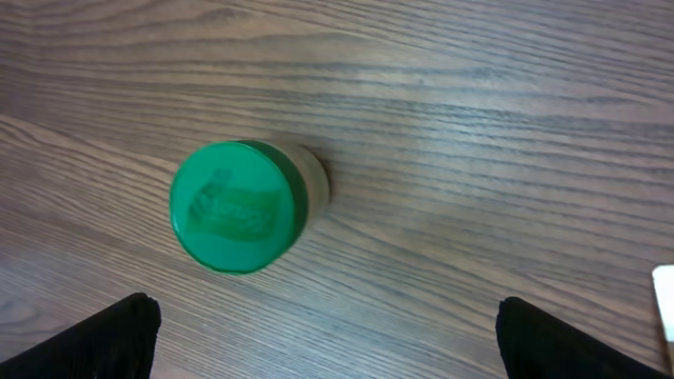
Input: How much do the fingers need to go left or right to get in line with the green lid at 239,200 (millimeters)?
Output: left: 45 mm
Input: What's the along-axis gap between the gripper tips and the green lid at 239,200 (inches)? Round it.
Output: 3 in
